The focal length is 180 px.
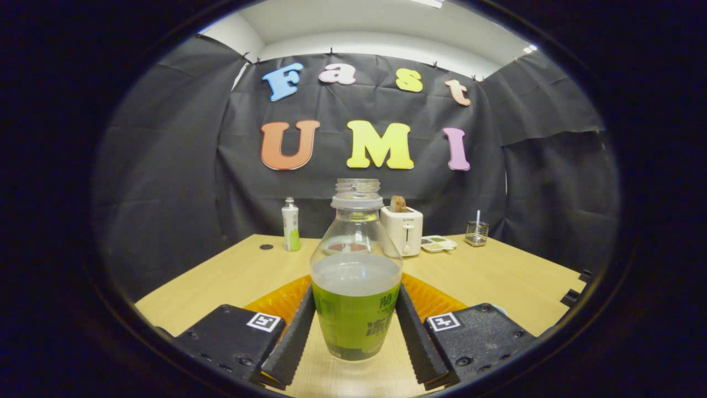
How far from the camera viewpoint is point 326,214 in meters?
0.821

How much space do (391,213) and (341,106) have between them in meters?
0.714

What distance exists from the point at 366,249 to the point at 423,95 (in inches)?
47.64

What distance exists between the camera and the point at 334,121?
83.5 cm

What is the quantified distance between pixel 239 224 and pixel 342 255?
0.870 m

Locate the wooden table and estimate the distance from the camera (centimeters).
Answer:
(496,276), 34.1 centimeters

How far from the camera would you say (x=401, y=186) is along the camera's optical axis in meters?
0.869

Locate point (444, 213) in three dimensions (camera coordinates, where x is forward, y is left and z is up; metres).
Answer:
(0.900, -0.472, -0.070)

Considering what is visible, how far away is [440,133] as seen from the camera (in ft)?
2.932

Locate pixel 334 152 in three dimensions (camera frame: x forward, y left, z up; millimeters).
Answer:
(834, 118, 278)

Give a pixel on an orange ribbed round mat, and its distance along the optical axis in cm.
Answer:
[276, 300], 9.2 cm

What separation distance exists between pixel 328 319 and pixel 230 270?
0.439 m

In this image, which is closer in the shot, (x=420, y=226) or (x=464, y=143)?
(x=420, y=226)

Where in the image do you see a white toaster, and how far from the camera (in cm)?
(404,230), 54.8 cm

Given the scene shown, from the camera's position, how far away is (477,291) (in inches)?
11.82

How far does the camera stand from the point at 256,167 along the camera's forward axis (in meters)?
0.762

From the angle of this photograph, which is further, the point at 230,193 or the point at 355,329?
the point at 230,193

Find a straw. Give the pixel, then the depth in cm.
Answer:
(478, 216), 67.7 cm

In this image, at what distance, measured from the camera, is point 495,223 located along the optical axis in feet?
3.079

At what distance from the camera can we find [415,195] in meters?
0.873

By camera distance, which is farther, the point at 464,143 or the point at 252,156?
the point at 464,143

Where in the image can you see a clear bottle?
(356, 265)
